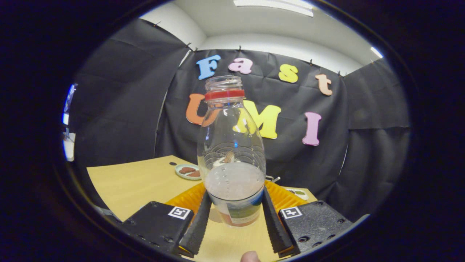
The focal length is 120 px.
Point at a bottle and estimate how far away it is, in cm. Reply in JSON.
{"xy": [230, 145], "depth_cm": 8.7}
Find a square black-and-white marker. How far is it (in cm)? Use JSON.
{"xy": [180, 212], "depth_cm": 6.4}
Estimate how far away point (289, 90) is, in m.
0.887
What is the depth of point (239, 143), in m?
0.088
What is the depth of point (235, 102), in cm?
9.0
